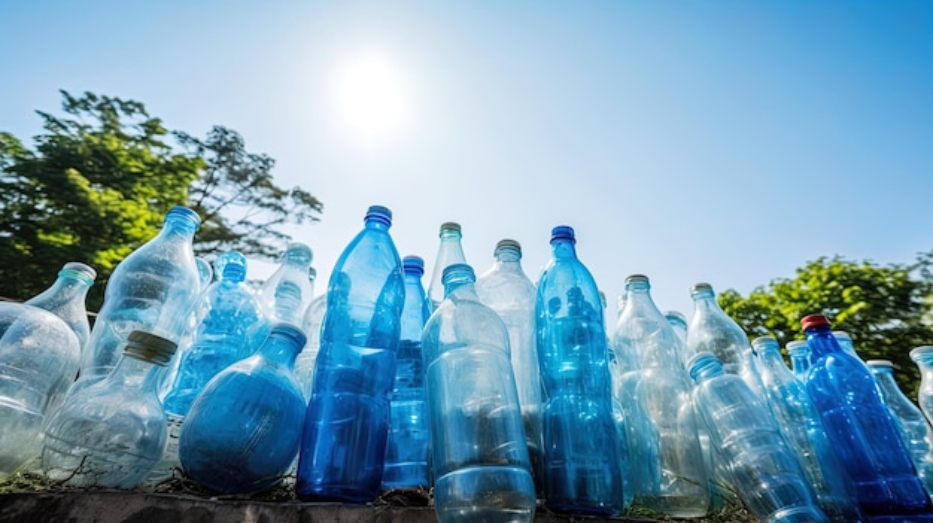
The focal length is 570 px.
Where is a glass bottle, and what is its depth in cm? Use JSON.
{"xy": [355, 370], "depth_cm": 58.2}
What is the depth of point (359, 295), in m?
0.668
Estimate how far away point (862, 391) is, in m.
0.667
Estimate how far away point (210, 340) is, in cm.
74.9
